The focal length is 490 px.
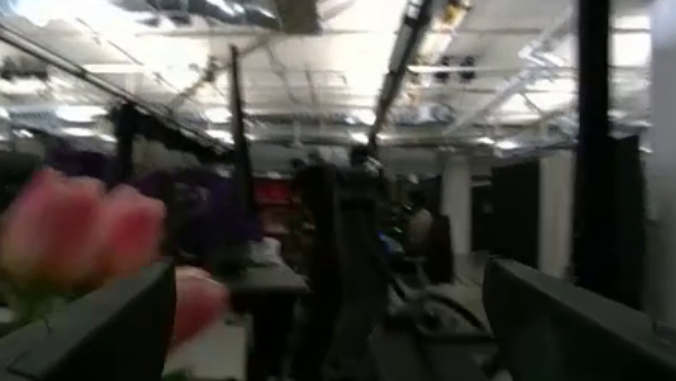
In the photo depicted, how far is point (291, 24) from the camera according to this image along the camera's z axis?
3787mm

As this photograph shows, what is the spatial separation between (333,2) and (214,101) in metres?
1.786

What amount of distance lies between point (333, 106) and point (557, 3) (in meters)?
2.156

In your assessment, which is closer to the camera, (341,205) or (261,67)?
(341,205)

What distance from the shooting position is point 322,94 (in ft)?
16.525

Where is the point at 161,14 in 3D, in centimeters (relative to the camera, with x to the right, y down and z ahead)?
(-135.1, -135.1, 361.5)

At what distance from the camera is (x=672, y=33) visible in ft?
12.224

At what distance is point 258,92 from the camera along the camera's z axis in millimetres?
4940

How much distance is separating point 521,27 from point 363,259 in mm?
4329

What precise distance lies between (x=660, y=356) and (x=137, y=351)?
0.078m

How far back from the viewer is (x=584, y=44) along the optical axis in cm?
65.4

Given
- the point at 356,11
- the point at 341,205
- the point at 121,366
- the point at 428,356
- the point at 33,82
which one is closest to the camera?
the point at 121,366

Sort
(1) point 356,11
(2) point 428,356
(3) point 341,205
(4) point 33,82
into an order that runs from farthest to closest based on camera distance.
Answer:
1. (4) point 33,82
2. (1) point 356,11
3. (3) point 341,205
4. (2) point 428,356

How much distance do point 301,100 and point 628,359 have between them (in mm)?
5070

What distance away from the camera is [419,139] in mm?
4996

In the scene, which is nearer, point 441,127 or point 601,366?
point 601,366

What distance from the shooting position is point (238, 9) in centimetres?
366.3

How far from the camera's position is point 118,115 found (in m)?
1.058

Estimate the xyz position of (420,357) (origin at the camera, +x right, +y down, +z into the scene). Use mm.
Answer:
(44, 91, 272)

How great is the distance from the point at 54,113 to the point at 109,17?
1.696m

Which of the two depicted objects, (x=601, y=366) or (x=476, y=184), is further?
(x=476, y=184)

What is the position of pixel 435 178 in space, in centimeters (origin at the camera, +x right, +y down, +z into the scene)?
(96.5, -12.1, 502.3)

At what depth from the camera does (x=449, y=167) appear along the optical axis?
5027mm
